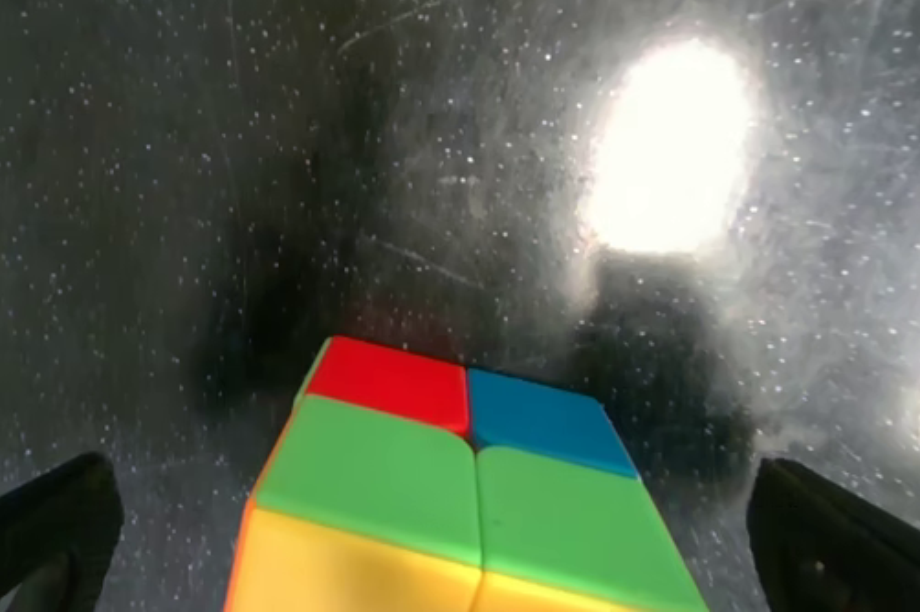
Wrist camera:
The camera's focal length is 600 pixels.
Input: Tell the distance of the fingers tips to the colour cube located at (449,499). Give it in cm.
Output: 3
